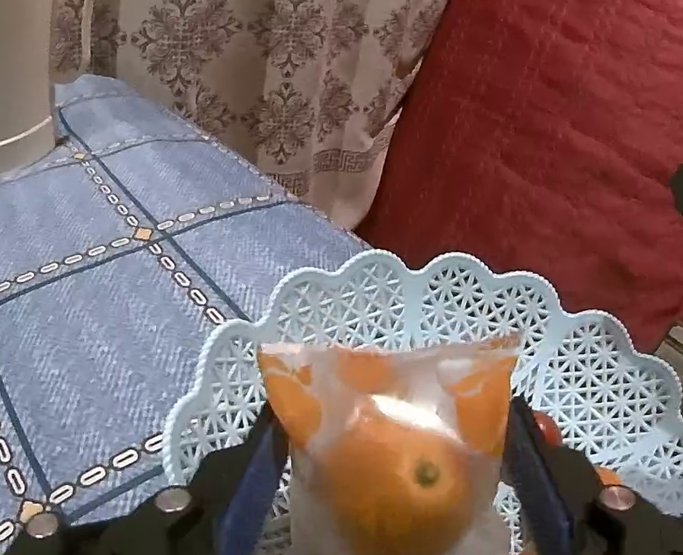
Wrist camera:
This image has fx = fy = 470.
The actual distance between the spot at <75, 307> and the spot at <467, 23> is close to 1001 millimetres.
The distance from the camera to the spot at <386, 58> is 872 millimetres.
The extra depth of the spot at <466, 37> over the spot at <14, 307> is 717 millimetres.
The spot at <235, 473> sits 83 millimetres from the camera.
From the lens, the spot at <467, 23> is about 916 millimetres away.
The spot at <61, 340> is at a depth of 201 millimetres.
The 3D distance between the spot at <466, 37> and the spot at <61, 340> comes to 1006 millimetres.
